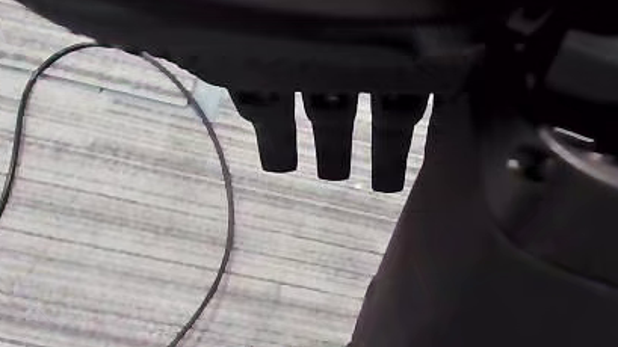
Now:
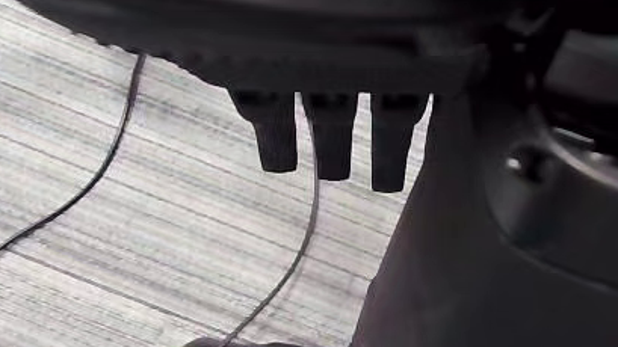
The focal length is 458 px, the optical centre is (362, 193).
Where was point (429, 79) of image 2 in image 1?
on the gripper
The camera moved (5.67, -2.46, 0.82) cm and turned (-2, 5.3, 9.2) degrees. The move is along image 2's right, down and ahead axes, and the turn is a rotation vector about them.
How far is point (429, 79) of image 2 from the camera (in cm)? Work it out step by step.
In image 1: it moves with the camera, so can't triangulate
Estimated depth ≈ 6.5 cm
